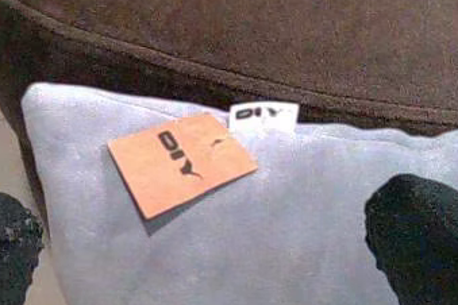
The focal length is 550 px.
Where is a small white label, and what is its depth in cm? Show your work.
Pixel: (258, 115)
Endpoints: (228, 116), (296, 117)
Apparent size = sqrt((296 - 228)^2 + (117 - 116)^2) = 68 px
Physical size ≈ 3.0 cm
Distance = focal length * physical size / apparent size = 550 * 3.0 / 68 = 24.3 cm
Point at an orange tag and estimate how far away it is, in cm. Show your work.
Pixel: (177, 161)
Endpoints: (126, 182), (229, 134)
Apparent size = sqrt((229 - 126)^2 + (182 - 134)^2) = 114 px
Physical size ≈ 5.0 cm
Distance = focal length * physical size / apparent size = 550 * 5.0 / 114 = 24.1 cm
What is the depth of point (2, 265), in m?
0.086
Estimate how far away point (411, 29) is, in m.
0.261
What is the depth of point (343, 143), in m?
0.232
